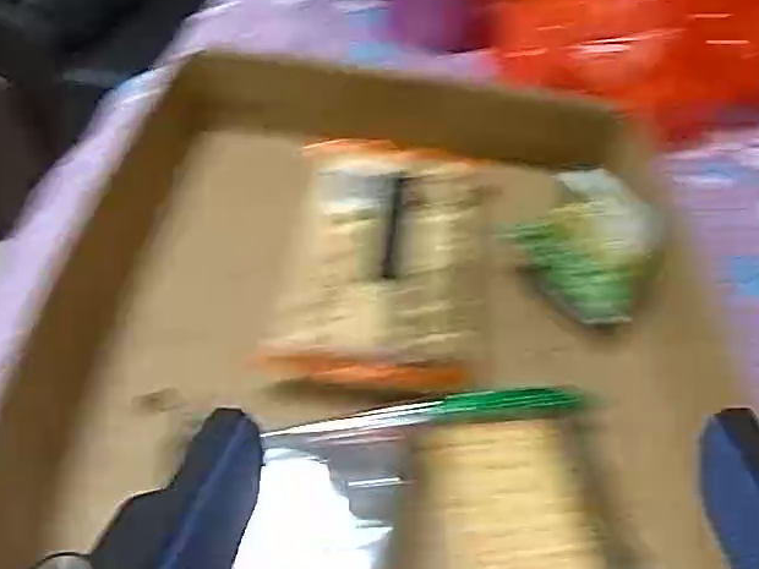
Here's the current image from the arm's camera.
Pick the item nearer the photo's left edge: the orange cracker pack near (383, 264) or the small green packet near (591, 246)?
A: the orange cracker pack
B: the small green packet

A

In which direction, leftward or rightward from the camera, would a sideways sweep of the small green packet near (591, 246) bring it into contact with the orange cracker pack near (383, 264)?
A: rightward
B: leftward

B

